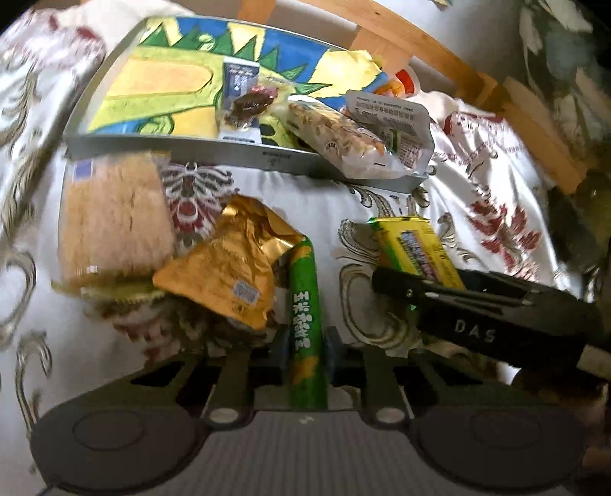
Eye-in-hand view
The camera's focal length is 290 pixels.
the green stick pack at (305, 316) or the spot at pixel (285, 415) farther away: green stick pack at (305, 316)
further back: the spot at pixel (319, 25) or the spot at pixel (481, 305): spot at pixel (319, 25)
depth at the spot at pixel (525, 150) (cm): 35.4
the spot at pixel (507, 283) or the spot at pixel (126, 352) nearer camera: spot at pixel (126, 352)
